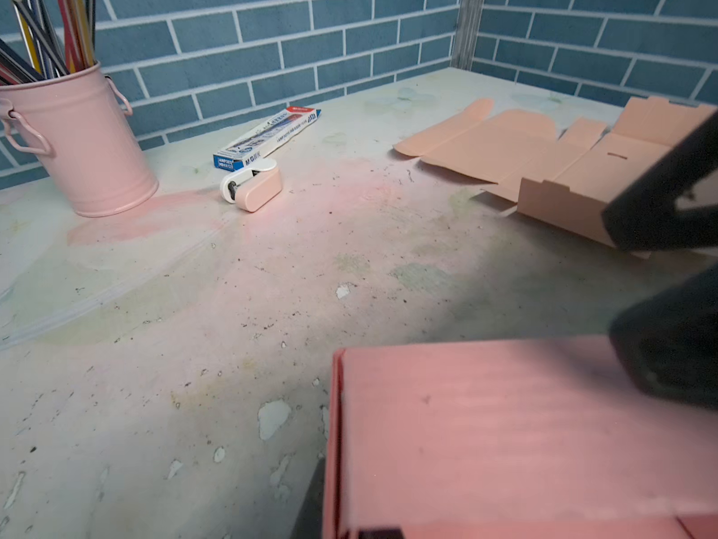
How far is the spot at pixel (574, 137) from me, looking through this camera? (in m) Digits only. 0.417
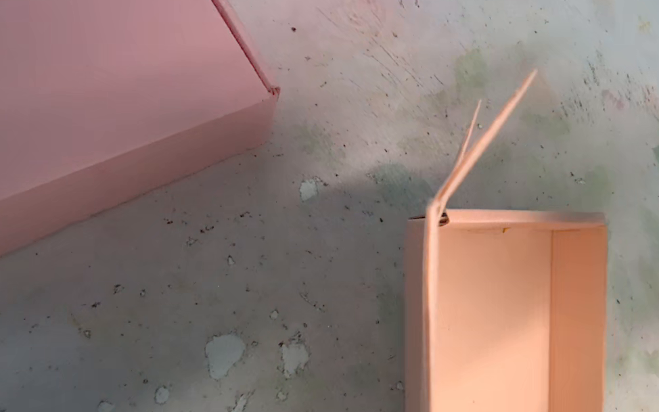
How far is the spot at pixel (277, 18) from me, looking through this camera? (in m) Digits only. 0.331
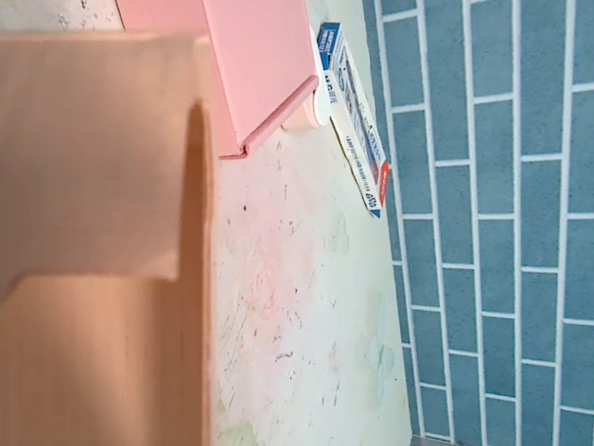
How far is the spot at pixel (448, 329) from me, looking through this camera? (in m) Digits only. 0.717
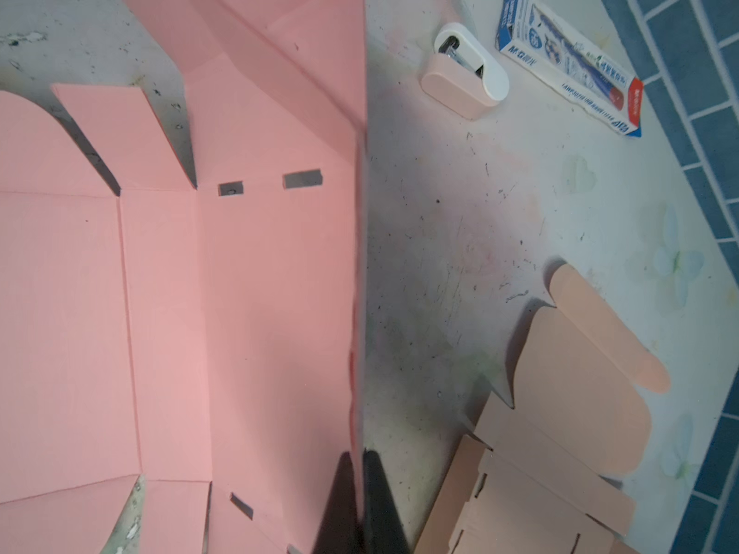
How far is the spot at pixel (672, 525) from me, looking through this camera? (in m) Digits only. 0.391
